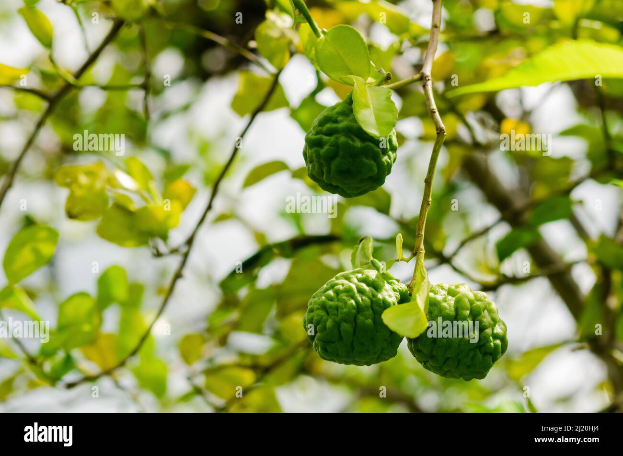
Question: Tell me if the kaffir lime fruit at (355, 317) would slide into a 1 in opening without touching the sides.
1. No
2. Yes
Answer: 1

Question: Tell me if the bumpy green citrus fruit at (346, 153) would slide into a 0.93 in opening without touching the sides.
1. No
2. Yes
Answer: 1

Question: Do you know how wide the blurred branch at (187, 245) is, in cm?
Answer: 0.4 cm

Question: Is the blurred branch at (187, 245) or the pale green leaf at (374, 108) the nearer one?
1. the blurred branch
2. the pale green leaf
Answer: 2

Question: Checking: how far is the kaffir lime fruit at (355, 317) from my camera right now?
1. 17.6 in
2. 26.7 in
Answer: 1

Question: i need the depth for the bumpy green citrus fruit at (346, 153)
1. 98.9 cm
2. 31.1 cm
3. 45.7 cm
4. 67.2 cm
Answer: 3

